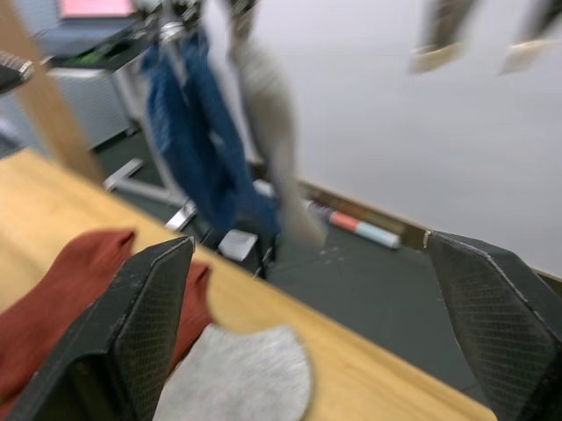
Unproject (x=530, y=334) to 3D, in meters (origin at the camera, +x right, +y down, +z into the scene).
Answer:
(0.046, 0.023, 0.062)

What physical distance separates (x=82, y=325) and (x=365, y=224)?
4.169 feet

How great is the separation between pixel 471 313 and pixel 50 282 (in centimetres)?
35.4

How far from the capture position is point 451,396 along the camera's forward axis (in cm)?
22.5

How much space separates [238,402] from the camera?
230mm

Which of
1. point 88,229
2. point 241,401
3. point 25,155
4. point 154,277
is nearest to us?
point 154,277

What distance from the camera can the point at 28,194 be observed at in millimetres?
432

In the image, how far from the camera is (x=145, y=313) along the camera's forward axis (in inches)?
2.70

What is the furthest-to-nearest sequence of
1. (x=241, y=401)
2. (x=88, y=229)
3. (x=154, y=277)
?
1. (x=88, y=229)
2. (x=241, y=401)
3. (x=154, y=277)

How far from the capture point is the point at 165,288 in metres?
0.080

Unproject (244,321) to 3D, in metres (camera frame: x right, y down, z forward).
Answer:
(-0.030, 0.092, 0.279)

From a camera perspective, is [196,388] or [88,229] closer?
[196,388]

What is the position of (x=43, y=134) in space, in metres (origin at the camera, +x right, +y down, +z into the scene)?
(-0.321, -0.100, 0.459)

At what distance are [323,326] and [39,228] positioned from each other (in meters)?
0.330

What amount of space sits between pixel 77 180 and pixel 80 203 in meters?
0.056

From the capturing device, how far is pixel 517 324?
0.214 ft

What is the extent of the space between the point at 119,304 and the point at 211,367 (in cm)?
21.1

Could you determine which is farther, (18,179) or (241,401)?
(18,179)

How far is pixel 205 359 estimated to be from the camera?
257 mm

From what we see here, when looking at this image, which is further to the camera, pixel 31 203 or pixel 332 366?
pixel 31 203

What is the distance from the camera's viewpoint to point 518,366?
2.58 inches

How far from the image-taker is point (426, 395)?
22.7 centimetres

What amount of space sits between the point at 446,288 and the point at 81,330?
89 mm
